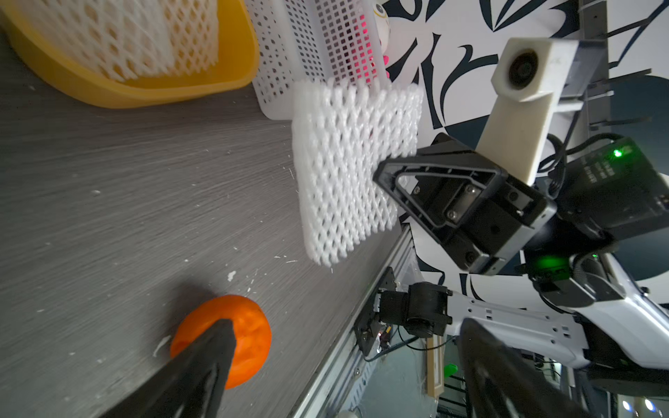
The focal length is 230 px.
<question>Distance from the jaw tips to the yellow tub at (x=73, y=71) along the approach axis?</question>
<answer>3 in.</answer>
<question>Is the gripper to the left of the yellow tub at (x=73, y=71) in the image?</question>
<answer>Nope.</answer>
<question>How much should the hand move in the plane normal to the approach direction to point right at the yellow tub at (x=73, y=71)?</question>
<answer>6 in left, 4 in up.</answer>
